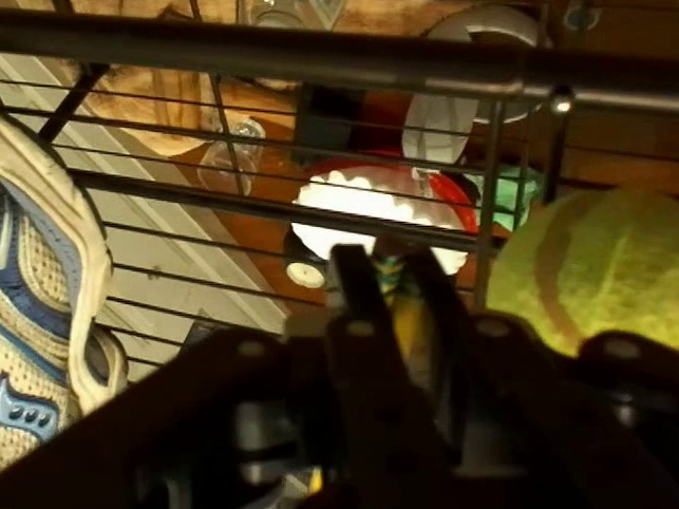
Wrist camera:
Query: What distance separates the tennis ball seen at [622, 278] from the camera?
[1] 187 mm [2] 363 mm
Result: 1
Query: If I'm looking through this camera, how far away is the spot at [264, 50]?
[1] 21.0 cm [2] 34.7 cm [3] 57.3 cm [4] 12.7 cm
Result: 1
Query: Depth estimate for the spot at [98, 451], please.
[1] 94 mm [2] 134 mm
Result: 1
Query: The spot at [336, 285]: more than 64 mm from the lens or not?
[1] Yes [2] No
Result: 1
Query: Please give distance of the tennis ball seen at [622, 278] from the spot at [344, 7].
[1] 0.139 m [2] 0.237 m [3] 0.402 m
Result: 3
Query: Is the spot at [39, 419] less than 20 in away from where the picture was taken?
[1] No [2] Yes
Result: 2
